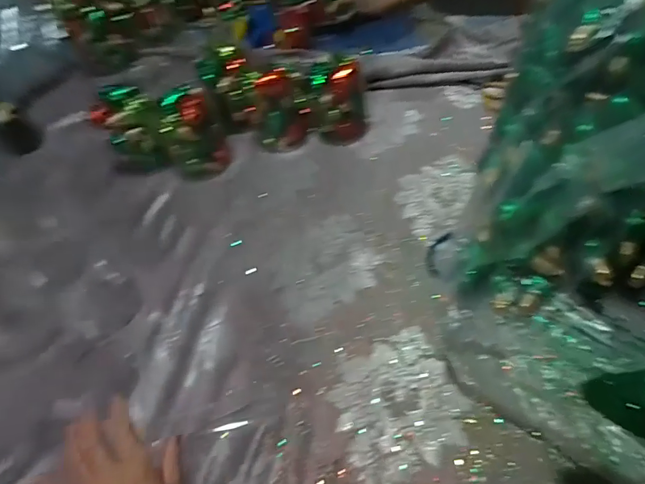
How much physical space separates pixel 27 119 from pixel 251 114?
542mm

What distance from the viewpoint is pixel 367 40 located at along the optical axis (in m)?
1.213

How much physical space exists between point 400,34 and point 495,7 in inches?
54.89

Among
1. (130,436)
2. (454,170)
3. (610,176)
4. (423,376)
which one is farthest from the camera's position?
(454,170)

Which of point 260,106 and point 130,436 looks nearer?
point 130,436

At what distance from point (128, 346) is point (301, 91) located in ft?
1.826

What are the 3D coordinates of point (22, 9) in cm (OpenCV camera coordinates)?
(-71.8, -55.8, 108.0)

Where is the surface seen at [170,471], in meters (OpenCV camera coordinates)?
(-0.140, 0.214, 0.407)

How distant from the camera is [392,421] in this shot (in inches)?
22.16

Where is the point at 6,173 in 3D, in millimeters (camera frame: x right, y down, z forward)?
(-694, -151, 997)

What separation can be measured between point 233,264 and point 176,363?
19.0 centimetres

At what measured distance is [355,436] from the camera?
558mm

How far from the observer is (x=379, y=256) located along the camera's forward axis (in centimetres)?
70.9

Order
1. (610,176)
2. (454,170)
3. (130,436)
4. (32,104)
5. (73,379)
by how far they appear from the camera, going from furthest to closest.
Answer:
(32,104) → (454,170) → (73,379) → (610,176) → (130,436)

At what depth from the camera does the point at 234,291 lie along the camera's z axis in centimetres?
73.6

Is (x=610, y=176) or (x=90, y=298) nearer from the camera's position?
(x=610, y=176)

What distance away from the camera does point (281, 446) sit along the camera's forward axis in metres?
0.569

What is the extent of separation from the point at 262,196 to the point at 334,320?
1.003 ft

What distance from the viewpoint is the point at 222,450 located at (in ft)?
1.863

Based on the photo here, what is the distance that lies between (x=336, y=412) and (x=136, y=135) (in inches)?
25.06

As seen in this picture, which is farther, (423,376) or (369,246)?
(369,246)

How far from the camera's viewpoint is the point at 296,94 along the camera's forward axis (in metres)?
0.853

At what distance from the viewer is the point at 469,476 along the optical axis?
0.508 metres
